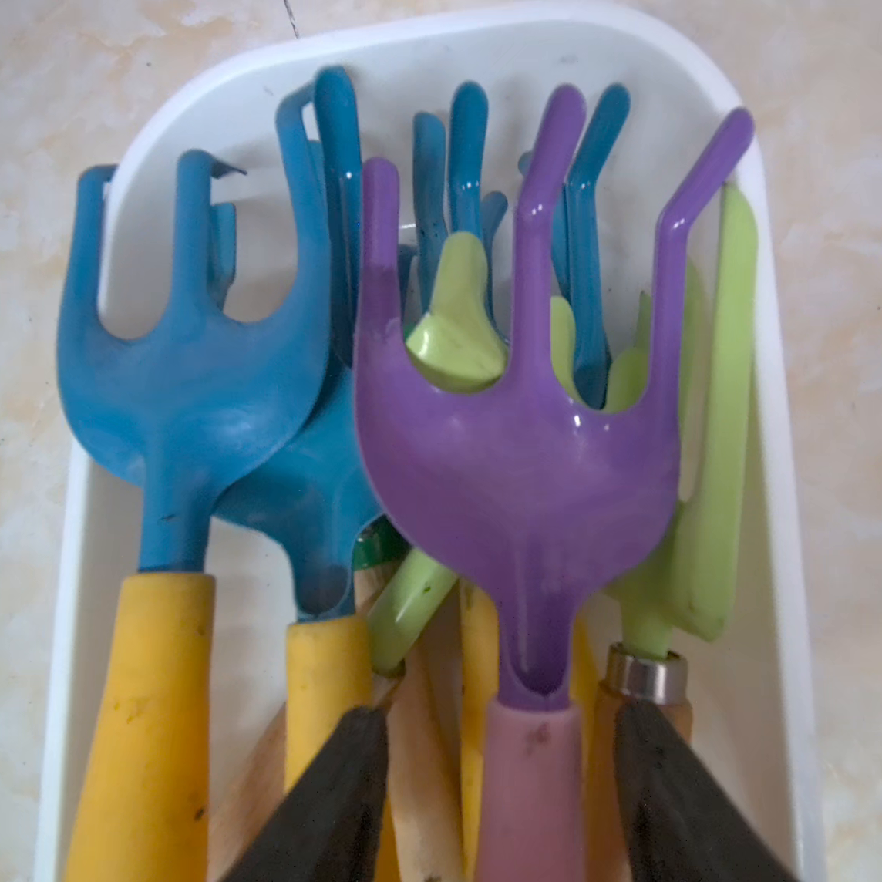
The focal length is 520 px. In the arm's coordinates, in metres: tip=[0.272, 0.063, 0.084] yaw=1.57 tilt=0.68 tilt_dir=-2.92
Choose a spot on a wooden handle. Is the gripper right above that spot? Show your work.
Wooden handle: at (137, 849)
Going straight down, the gripper lands at: (498, 746)
Offset right in the image: about -0.063 m
Offset up in the image: about -0.016 m
Image right, in the arm's axes = (cos(yaw), sin(yaw)) = (cos(1.57), sin(1.57)) = (0.001, 1.000)
Image up, in the arm's axes = (-sin(yaw), cos(yaw)) = (-1.000, 0.001)
Move = offset right * image right + offset up * image up = -0.063 * (0.001, 1.000) + (-0.016) * (-1.000, 0.001) = (0.016, -0.063) m
New position = tip + move = (0.272, 0.063) + (0.016, -0.063) = (0.288, 0.000) m
Length of the move = sqrt(0.016^2 + (-0.063)^2) = 0.065 m
Lined up (within 0.02 m)? 0.065 >= 0.02, so no
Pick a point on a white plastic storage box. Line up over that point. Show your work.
White plastic storage box: at (533, 45)
Going straight down, the gripper lands at: (498, 746)
Offset right in the image: about 0.006 m
Offset up in the image: about 0.150 m
Image right, in the arm's axes = (cos(yaw), sin(yaw)) = (cos(1.57), sin(1.57)) = (0.001, 1.000)
Image up, in the arm's axes = (-sin(yaw), cos(yaw)) = (-1.000, 0.001)
Move = offset right * image right + offset up * image up = 0.006 * (0.001, 1.000) + 0.150 * (-1.000, 0.001) = (-0.150, 0.006) m
New position = tip + move = (0.272, 0.063) + (-0.150, 0.006) = (0.122, 0.069) m
Length of the move = sqrt((-0.150)^2 + 0.006^2) = 0.150 m
Lined up before moving (within 0.02 m)? 0.150 >= 0.02, so no
